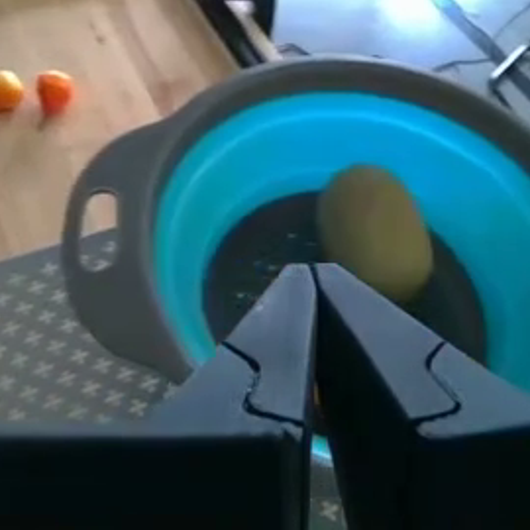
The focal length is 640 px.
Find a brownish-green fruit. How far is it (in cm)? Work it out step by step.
Pixel: (371, 226)
Opposite edges: (323, 190), (433, 266)
Size in the image = sqrt((433 - 323)**2 + (266 - 190)**2) = 134 px
Actual size ~ 6.3 cm
Depth = focal length * actual size / size in the image = 640 * 6.3 / 134 = 30.1 cm
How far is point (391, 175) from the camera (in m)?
0.315
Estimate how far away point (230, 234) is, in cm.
31.4
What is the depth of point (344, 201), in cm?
30.2
